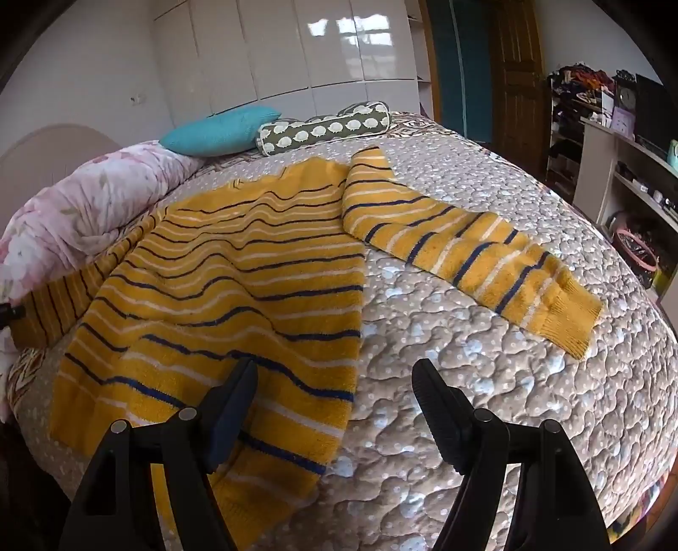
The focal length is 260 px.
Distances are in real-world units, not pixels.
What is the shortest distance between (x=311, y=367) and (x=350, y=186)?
0.715ft

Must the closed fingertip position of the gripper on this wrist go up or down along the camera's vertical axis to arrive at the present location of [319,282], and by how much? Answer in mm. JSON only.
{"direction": "up", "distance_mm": 44}

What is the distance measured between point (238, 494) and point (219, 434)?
0.193 ft

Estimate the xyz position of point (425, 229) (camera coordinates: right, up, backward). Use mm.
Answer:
(81, 56, -217)

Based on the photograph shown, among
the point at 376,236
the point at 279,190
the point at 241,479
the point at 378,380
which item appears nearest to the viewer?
the point at 241,479

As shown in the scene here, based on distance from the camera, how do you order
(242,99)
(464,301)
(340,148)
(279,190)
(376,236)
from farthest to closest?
1. (242,99)
2. (340,148)
3. (279,190)
4. (376,236)
5. (464,301)

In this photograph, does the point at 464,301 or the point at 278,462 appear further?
the point at 464,301

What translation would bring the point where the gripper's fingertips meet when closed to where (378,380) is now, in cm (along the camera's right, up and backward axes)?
(2.5, -1.6, -1.6)

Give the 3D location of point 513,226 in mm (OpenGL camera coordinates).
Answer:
(197, 72, -230)

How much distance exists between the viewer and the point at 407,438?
0.118 meters

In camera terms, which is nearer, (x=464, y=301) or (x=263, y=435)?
(x=263, y=435)

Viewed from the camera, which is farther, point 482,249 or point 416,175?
point 416,175

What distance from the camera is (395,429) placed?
0.123 m

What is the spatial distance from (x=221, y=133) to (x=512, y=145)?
276.8 centimetres

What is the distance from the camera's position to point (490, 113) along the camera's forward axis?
2.148m

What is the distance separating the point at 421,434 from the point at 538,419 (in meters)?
0.073

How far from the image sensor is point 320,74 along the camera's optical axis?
58.15 inches

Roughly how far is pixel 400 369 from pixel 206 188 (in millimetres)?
607

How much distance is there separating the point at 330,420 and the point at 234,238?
8.98 inches

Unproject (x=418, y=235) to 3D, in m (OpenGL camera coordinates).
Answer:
(0.071, 0.048, -0.209)

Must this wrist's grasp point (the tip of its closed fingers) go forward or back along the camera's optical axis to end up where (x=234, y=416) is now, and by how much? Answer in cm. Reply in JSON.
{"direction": "back", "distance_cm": 4.7}

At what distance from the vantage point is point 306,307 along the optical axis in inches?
7.12

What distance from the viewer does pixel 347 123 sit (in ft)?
2.102

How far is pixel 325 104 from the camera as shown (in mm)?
1666

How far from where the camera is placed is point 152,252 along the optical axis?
0.925 feet

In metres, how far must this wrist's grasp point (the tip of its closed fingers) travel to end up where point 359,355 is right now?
0.034

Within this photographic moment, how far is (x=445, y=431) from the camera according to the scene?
2.91 inches
